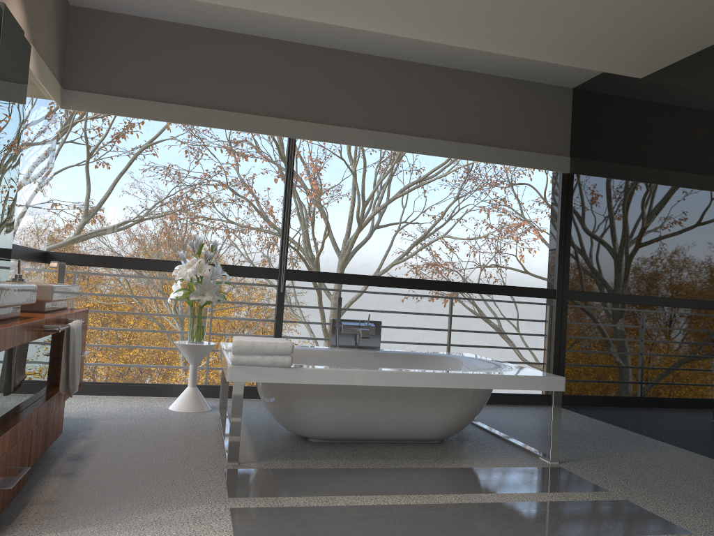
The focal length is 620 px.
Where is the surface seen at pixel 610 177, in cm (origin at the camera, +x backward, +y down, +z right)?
(-524, -71, 215)

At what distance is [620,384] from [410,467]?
2405 millimetres

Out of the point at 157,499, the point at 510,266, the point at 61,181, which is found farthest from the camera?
the point at 510,266

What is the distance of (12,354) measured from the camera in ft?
8.16

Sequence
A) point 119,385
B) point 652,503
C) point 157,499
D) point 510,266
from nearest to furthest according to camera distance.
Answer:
point 157,499
point 652,503
point 119,385
point 510,266

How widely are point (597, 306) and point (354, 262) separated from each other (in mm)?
2708

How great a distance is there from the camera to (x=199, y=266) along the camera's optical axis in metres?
4.47

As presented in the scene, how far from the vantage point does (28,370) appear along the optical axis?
9.03ft

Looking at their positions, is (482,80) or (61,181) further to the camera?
(61,181)

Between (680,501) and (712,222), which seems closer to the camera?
(680,501)

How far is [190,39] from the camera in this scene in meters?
5.01

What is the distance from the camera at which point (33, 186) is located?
5.60 metres

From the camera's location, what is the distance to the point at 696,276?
4244 millimetres

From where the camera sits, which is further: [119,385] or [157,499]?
[119,385]

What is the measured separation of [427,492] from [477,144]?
354cm

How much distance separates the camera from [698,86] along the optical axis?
4365mm

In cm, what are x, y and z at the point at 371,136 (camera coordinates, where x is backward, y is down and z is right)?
(-535, -108, 12)

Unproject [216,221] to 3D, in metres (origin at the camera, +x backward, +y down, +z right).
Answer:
(-6.84, -0.44, -1.55)

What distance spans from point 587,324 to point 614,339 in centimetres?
38

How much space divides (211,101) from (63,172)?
291 cm

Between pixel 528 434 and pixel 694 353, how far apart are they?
4.10 ft

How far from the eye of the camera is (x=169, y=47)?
4974 millimetres

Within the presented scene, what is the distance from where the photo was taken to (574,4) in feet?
12.6
